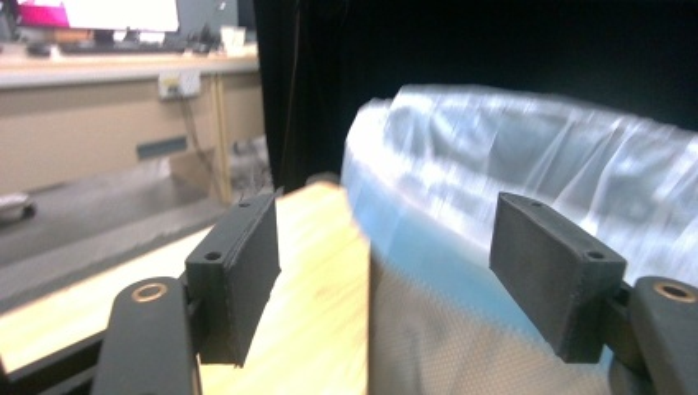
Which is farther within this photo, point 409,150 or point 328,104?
point 328,104

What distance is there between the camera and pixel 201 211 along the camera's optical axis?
1.79 metres

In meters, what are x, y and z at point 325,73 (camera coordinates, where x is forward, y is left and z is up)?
(1.589, 0.109, 0.554)

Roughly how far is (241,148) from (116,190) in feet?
2.57

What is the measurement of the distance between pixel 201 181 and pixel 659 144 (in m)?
1.94

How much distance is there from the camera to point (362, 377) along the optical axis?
37.7 cm

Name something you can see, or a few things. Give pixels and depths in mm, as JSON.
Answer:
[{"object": "bag", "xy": [535, 155], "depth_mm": 323}]

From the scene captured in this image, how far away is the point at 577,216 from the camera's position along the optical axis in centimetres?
30.3

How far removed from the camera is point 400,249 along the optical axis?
15.9 cm

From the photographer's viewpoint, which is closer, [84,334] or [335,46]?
[84,334]

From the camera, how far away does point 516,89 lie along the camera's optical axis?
1.11 m

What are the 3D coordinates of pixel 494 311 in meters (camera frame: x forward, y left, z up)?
(0.141, -0.057, -0.045)

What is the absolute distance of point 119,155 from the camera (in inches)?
55.14

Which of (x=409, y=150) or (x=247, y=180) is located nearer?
(x=409, y=150)

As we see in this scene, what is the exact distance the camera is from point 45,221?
63.90 inches

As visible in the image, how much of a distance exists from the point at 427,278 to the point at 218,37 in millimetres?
2107

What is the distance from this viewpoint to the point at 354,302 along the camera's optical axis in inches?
18.76

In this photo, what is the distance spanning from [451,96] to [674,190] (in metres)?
0.18
